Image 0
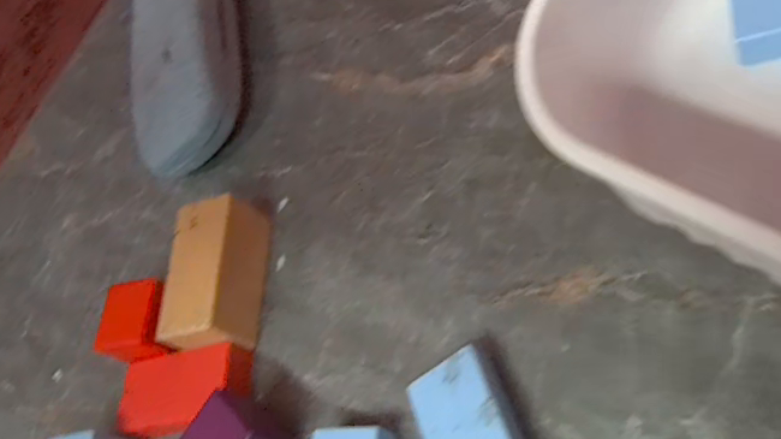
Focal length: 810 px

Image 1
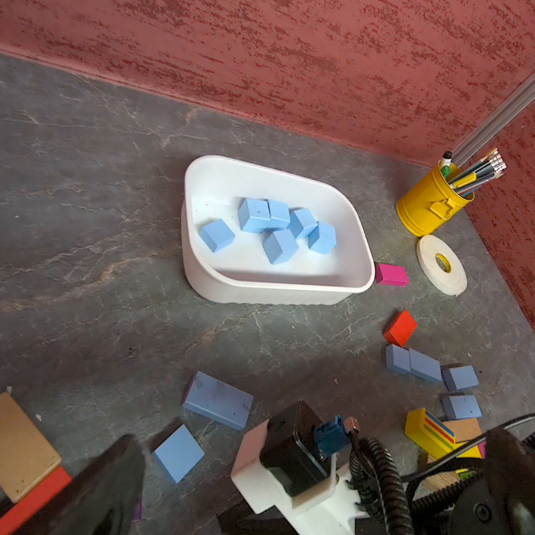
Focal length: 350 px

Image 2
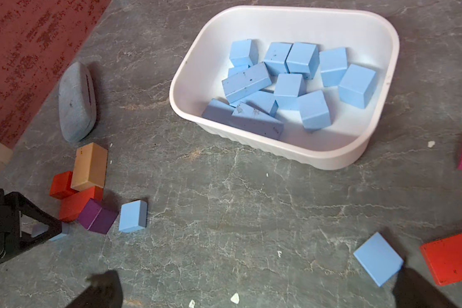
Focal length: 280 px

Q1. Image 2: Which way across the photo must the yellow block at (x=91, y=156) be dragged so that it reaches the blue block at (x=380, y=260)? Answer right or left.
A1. Right

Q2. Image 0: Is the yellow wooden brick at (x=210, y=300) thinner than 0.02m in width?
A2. Nope

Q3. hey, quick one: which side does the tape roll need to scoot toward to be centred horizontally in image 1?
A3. Left

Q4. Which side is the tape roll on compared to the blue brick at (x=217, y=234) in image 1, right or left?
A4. Right

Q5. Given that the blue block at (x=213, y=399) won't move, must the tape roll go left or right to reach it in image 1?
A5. Left

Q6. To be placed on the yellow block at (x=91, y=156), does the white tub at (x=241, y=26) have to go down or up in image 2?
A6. Down

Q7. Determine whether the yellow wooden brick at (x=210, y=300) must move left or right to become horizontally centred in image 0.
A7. Right

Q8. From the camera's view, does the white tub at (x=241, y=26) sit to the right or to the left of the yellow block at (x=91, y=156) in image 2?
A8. Right

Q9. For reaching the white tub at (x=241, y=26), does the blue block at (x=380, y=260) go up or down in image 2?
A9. Up

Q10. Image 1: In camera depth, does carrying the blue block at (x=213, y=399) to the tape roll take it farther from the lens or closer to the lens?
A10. Farther

